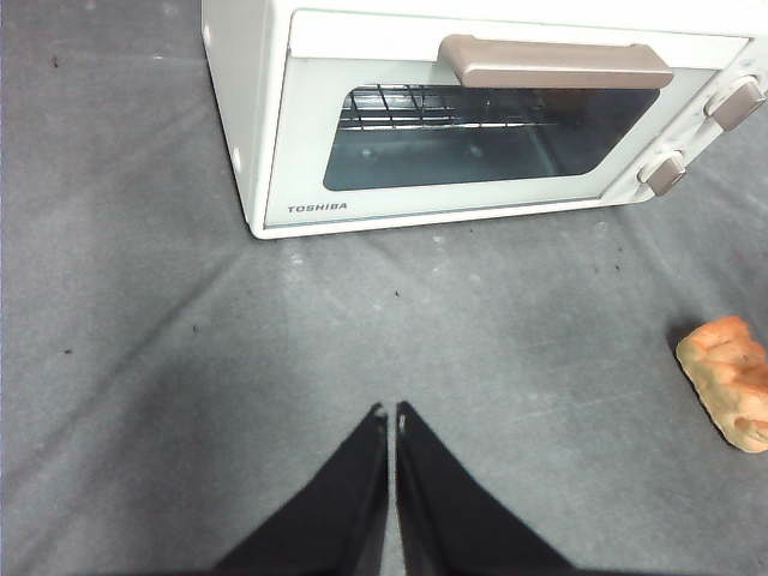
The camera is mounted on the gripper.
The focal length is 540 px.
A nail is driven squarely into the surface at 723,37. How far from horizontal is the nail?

9°

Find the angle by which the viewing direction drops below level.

56°

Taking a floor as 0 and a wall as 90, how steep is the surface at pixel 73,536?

0°

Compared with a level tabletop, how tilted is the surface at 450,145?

7°

